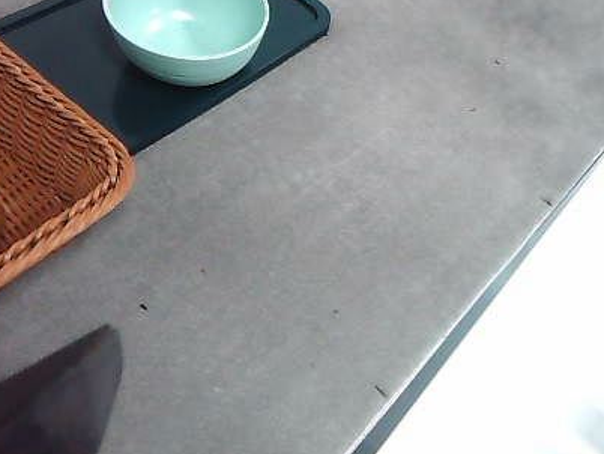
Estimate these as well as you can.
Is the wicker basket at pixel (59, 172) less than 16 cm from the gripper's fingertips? No.
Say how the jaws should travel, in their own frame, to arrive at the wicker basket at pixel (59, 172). 20.7 cm left, then 8.2 cm down, then 31.3 cm forward.
